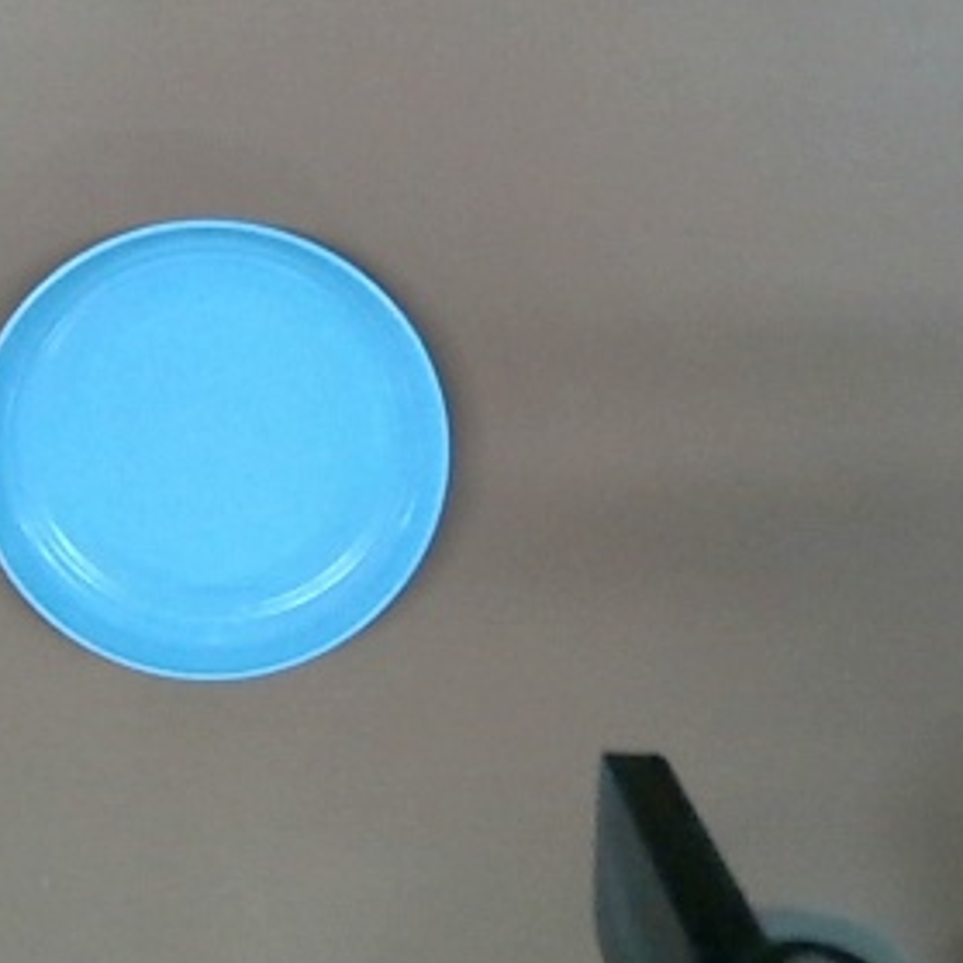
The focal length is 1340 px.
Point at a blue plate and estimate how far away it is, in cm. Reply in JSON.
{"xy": [208, 433], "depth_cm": 57.0}
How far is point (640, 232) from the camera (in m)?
0.559
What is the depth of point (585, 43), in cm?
54.4
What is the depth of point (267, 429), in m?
0.570
